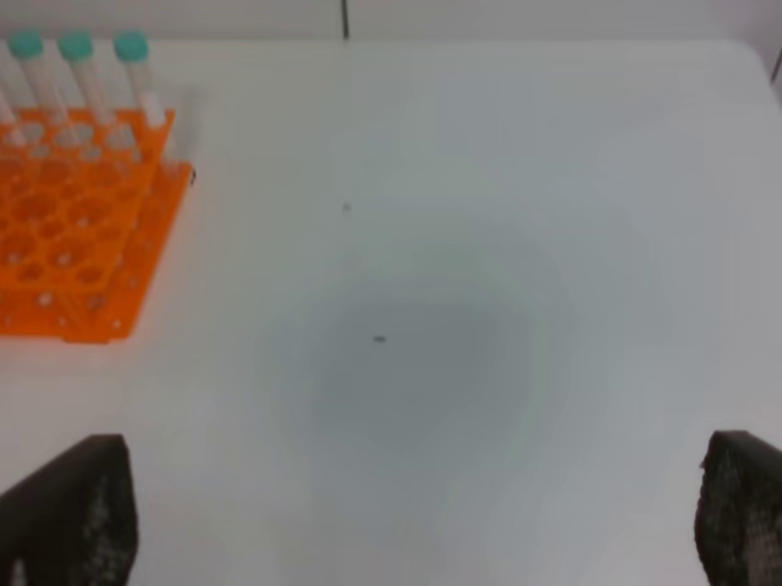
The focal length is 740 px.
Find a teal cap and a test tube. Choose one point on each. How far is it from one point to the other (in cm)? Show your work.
Teal cap: pixel (131, 48), depth ≈ 48.8 cm
Test tube: pixel (26, 45), depth ≈ 48.4 cm
Offset in the image plane ≈ 6.7 cm
Depth offset = 48.8 − 48.4 = 0.4 cm
Distance = √(offset in the image plane² + depth offset²) = √(6.7² + 0.4²) = 6.7 cm
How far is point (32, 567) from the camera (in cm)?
8.6
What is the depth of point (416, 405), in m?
0.44
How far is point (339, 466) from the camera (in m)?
0.41
